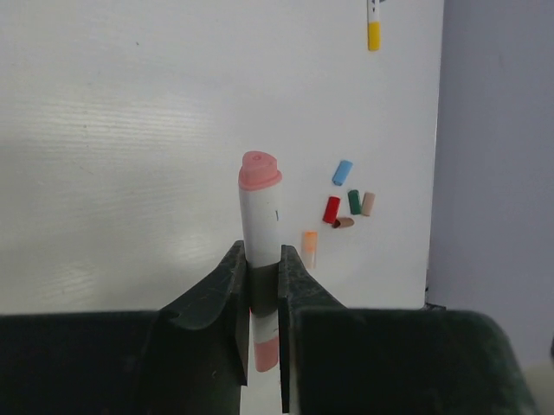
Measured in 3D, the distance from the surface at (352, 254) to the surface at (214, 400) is 15.0 inches.
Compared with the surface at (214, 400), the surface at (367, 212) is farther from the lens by 14.5 inches.
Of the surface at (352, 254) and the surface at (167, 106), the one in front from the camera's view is the surface at (167, 106).
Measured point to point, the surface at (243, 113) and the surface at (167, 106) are 2.7 inches apart.
